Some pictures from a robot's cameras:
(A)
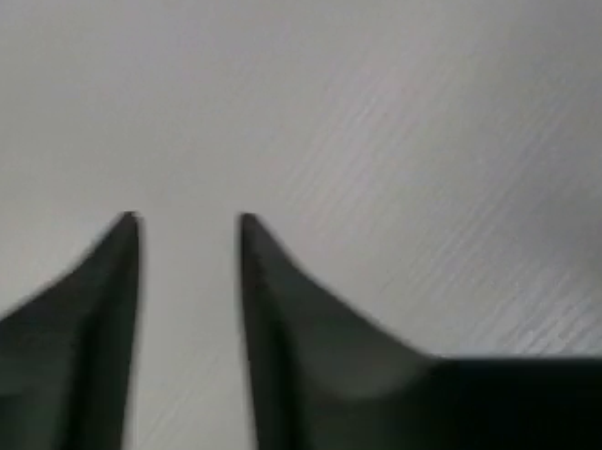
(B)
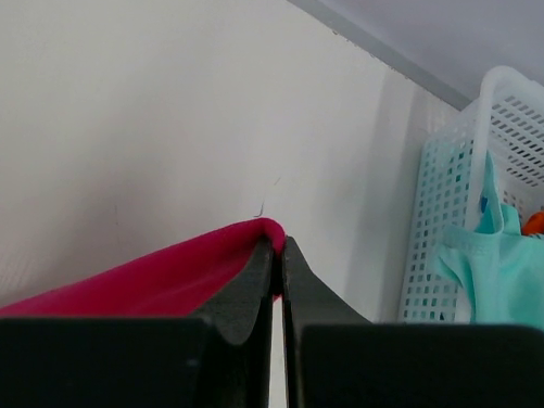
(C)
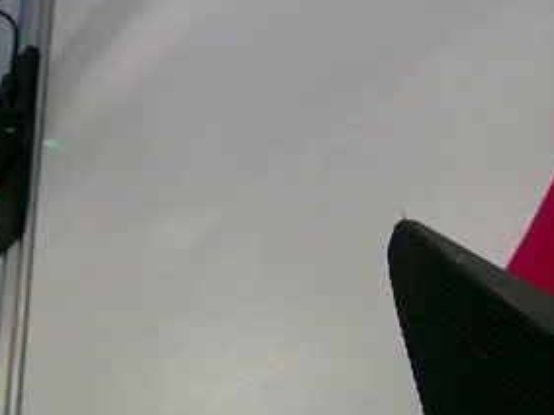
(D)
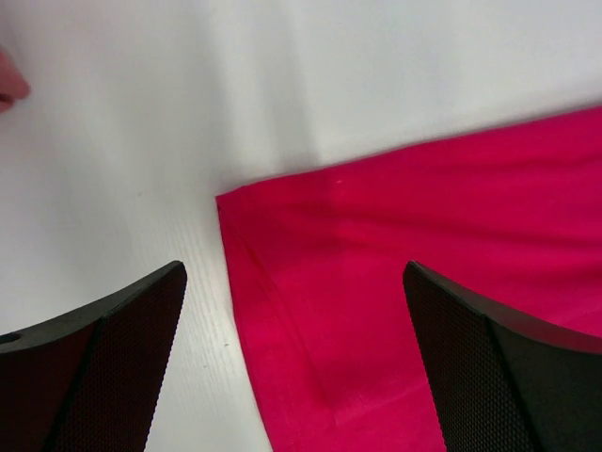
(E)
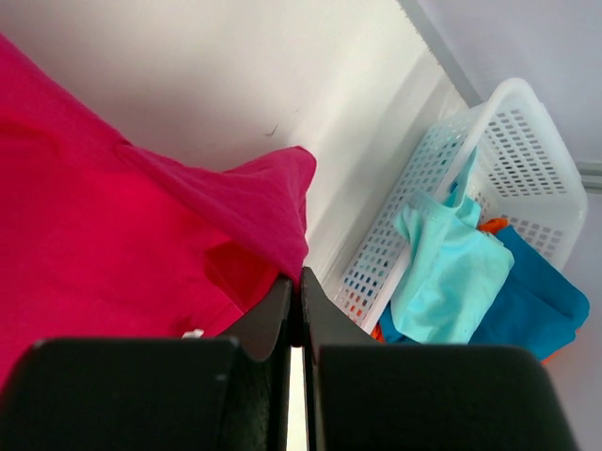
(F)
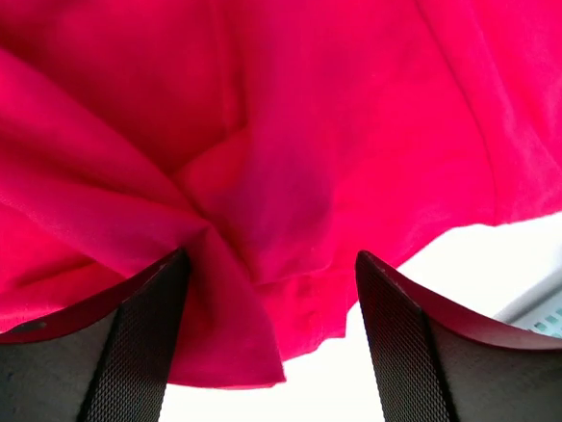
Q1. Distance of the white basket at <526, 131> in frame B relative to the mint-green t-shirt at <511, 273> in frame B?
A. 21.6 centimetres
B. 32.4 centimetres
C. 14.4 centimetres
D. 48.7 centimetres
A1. C

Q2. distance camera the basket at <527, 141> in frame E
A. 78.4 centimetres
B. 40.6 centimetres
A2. B

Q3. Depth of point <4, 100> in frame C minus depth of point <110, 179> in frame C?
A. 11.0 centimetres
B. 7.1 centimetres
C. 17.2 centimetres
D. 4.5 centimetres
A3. C

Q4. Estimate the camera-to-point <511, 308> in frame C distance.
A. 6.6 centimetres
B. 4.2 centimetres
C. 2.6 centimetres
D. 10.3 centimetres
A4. D

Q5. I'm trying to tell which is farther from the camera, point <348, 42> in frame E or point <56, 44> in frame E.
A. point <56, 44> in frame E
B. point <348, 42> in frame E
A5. B

